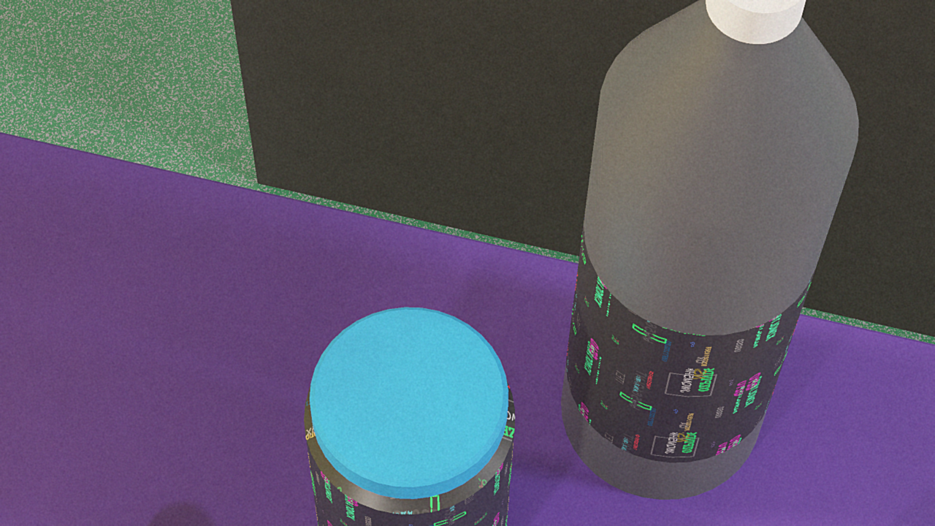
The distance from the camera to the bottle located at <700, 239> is six hundred sixty-five millimetres.
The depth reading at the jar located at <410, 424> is seven hundred twenty-nine millimetres.
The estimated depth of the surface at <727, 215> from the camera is six hundred fifty-three millimetres.
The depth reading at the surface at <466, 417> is seven hundred thirty millimetres.
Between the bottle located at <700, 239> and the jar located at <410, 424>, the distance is one hundred thirty-five millimetres.
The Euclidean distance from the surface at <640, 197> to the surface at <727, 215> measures thirty millimetres.
